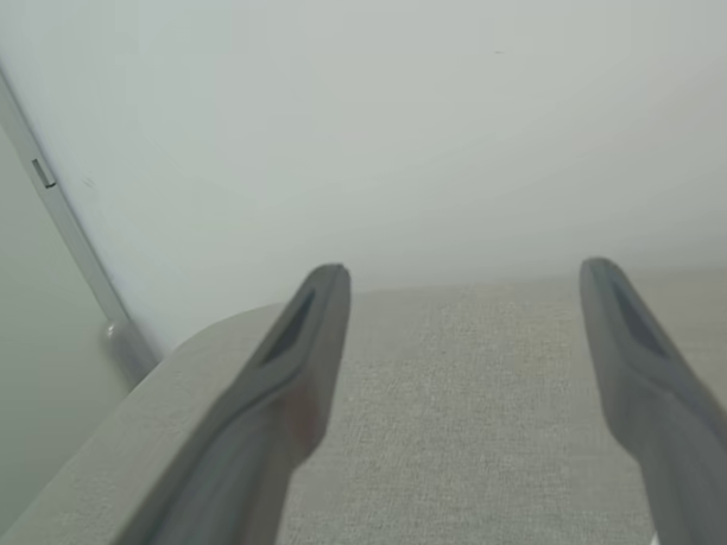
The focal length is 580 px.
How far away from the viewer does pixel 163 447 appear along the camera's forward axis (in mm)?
419

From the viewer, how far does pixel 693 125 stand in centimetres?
51.8

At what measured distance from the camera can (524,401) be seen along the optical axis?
34.1 centimetres

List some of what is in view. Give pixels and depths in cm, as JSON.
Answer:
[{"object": "wall trim strip", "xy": [44, 172], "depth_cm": 77.3}]

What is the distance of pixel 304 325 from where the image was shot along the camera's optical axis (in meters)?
0.095

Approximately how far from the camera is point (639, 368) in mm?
72

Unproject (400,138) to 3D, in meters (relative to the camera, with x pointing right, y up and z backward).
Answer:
(0.039, 0.144, -0.623)

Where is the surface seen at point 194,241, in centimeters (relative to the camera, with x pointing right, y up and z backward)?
(-20.5, 4.0, -78.0)

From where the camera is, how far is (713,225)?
0.559 m

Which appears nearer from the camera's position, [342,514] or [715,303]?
[342,514]

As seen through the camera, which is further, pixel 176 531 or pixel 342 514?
pixel 342 514

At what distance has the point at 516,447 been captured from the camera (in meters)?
0.314

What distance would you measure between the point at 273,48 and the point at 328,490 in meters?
0.459

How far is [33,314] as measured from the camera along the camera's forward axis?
758 mm

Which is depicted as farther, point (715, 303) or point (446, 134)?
point (446, 134)

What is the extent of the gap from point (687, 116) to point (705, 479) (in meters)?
0.564

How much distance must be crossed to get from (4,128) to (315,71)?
1.207ft

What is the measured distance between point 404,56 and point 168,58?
25.8 centimetres
